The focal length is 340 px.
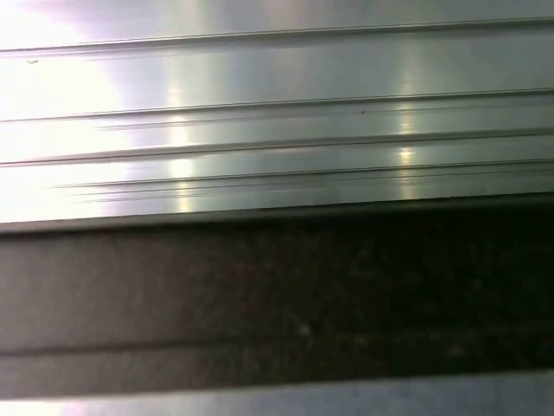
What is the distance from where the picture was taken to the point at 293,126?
20.4cm

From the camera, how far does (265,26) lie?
186mm

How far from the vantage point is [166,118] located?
20.2 cm

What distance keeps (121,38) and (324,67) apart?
0.374 ft

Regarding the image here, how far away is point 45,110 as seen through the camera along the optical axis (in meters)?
0.200

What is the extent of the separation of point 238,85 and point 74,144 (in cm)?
10.6

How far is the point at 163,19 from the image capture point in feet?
0.608

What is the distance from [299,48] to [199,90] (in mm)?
61

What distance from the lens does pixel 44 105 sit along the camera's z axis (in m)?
0.199

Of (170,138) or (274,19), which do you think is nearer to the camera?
(274,19)

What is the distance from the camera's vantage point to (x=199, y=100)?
19.8cm

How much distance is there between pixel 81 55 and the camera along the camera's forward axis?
0.631 feet

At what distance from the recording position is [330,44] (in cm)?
18.9

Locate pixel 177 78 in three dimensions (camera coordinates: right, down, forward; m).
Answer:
(-0.056, -0.078, 0.195)

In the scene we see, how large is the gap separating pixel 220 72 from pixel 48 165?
12.2cm

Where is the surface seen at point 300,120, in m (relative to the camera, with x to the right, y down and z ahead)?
(0.015, -0.055, 0.203)

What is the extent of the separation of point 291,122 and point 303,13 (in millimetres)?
58

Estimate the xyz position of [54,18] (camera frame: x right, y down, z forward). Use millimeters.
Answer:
(-121, -108, 187)
